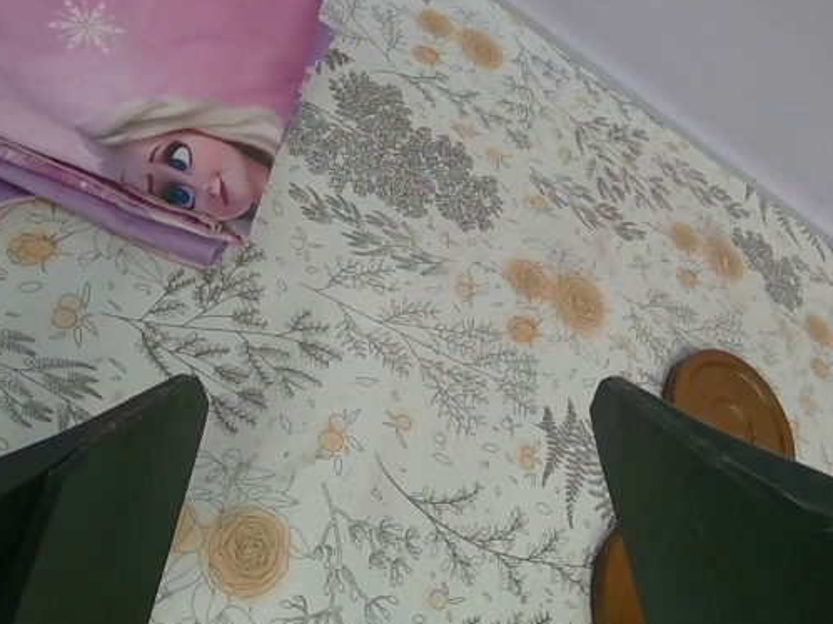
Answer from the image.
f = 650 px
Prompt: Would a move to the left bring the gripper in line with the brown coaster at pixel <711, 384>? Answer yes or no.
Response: No.

